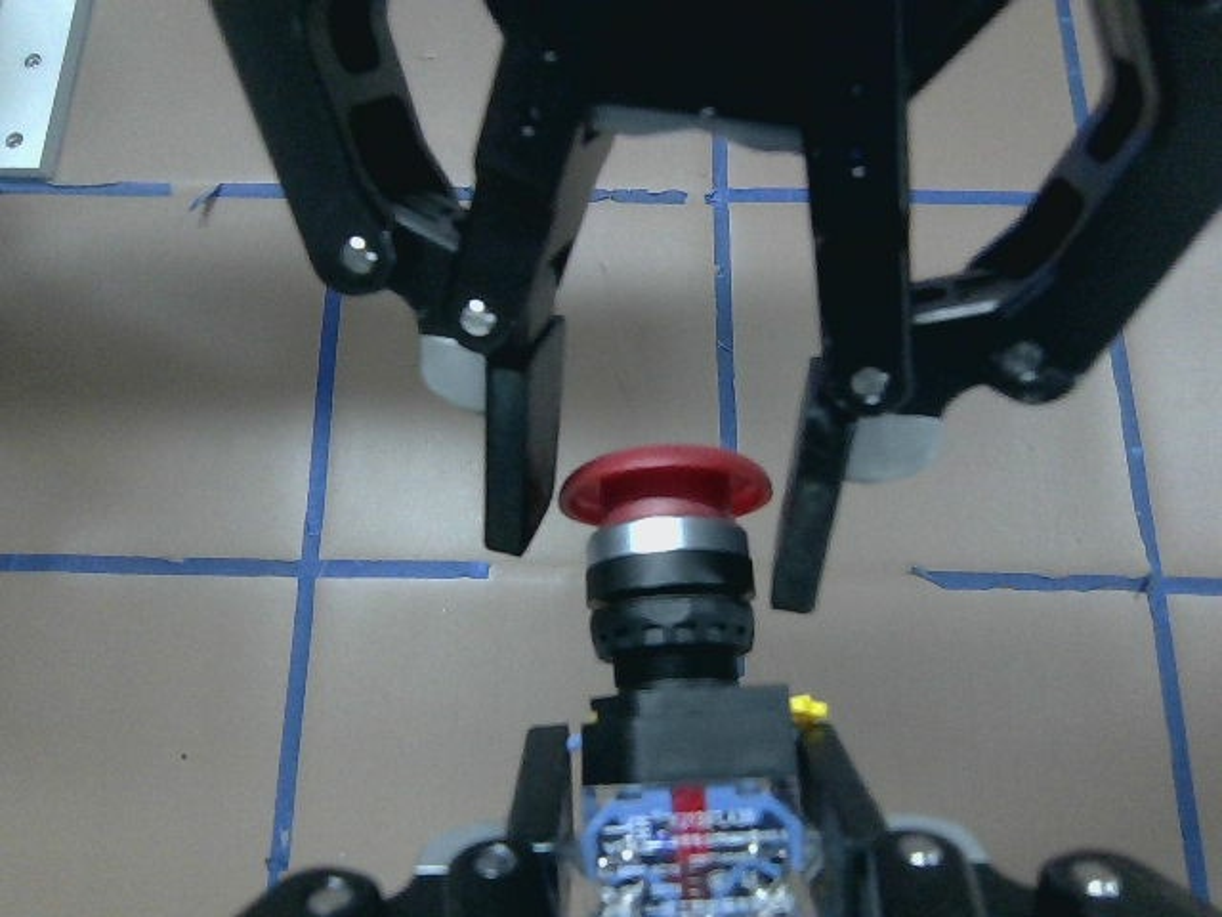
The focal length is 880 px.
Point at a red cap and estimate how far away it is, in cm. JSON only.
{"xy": [642, 482], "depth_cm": 16.9}
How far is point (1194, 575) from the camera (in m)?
0.497
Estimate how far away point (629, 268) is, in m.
0.548
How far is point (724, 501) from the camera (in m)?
0.170
